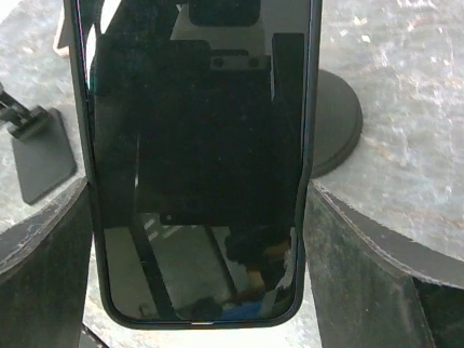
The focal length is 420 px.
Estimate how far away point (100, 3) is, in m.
0.12
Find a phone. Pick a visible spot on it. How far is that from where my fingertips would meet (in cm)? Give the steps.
Where the fingertips would meet: pixel (202, 189), depth ≈ 14.9 cm
Phone: pixel (193, 97), depth ≈ 12.9 cm
Forward = object depth - fingertip depth = 12.9 - 14.9 = -2.0 cm
Right of the fingertips ≈ -0.2 cm
Down from the fingertips ≈ -3.1 cm
Straight-line distance = √(forward² + right² + down²) = √((-2.0)² + (-0.2)² + (-3.1)²) = 3.7 cm
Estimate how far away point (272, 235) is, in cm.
14.4
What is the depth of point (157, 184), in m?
0.14
